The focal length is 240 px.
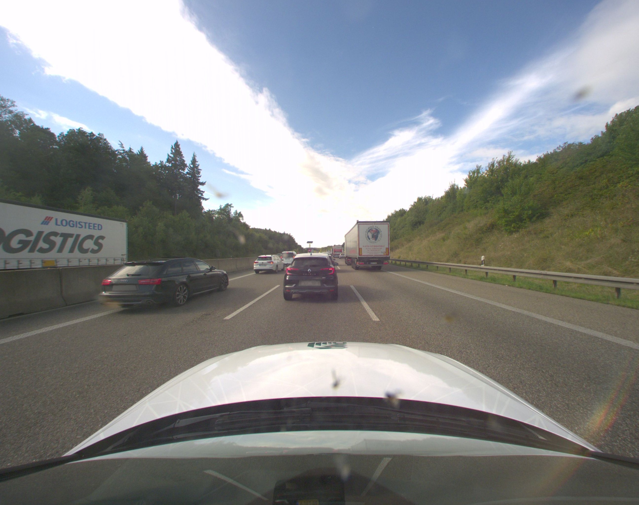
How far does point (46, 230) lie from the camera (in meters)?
12.6

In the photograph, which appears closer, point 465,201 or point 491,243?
point 491,243

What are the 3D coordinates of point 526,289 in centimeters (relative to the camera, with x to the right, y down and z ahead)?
(789, 149, 930)

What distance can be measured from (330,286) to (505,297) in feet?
19.2

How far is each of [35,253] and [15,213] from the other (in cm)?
197

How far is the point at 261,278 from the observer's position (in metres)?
15.5

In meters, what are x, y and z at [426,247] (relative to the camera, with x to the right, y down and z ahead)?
(15.09, -0.53, 35.11)

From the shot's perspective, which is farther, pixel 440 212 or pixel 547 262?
pixel 440 212

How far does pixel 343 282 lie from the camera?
1230 cm

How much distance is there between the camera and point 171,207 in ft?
244

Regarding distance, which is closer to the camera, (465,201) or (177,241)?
(465,201)

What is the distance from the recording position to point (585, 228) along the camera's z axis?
1456 centimetres

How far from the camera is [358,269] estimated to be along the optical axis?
846 inches

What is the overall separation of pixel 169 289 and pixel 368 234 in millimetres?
14619

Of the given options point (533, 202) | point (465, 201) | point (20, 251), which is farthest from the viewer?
point (465, 201)

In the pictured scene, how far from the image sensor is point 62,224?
13.3 metres

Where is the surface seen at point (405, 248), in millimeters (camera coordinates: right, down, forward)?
(14822, -378, 43593)

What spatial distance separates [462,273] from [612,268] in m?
6.55

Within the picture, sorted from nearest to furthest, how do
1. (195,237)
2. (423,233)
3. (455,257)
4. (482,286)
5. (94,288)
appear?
(94,288), (482,286), (455,257), (423,233), (195,237)

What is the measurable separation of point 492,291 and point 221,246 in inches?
2730

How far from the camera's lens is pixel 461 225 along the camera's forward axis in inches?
1345

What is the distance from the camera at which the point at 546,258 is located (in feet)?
45.8

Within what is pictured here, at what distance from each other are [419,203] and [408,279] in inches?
2112
